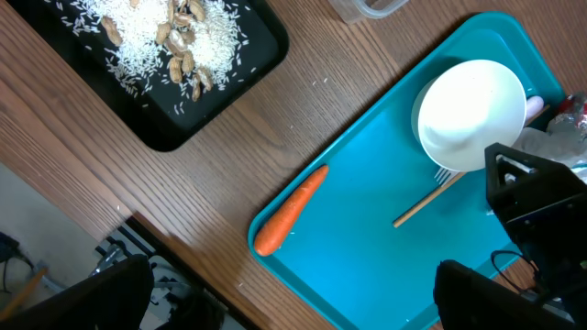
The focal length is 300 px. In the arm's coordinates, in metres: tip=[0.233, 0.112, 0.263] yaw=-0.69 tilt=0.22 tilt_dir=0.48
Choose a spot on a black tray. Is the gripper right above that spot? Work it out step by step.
Black tray: pixel (161, 127)
Going straight down, the gripper lands at: (274, 137)
Error right in the image ≈ -0.130 m
Error up in the image ≈ 0.011 m
Image right, in the arm's axes = (cos(yaw), sin(yaw)) = (cos(-0.69), sin(-0.69)) = (0.771, -0.637)
Image up, in the arm's axes = (-sin(yaw), cos(yaw)) = (0.637, 0.771)
Move = error right × image right + error up × image up = -0.130 × (0.771, -0.637) + 0.011 × (0.637, 0.771) = (-0.093, 0.091) m
Goal = tip + move = (0.233, 0.112) + (-0.093, 0.091) = (0.140, 0.203) m
Length of the move = √((-0.093)² + 0.091²) = 0.130 m
Lined up (within 0.02 m)? 0.130 ≥ 0.02, so no
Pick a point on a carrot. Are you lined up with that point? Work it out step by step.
Carrot: pixel (276, 229)
Going straight down, the gripper lands at: (274, 137)
Error right in the image ≈ 0.001 m
Error up in the image ≈ -0.108 m
Image right, in the arm's axes = (cos(yaw), sin(yaw)) = (cos(-0.69), sin(-0.69)) = (0.771, -0.637)
Image up, in the arm's axes = (-sin(yaw), cos(yaw)) = (0.637, 0.771)
Move = error right × image right + error up × image up = 0.001 × (0.771, -0.637) + (-0.108) × (0.637, 0.771) = (-0.068, -0.084) m
Goal = tip + move = (0.233, 0.112) + (-0.068, -0.084) = (0.165, 0.028) m
Length of the move = √((-0.068)² + (-0.084)²) = 0.108 m
Lined up (within 0.02 m)? 0.108 ≥ 0.02, so no
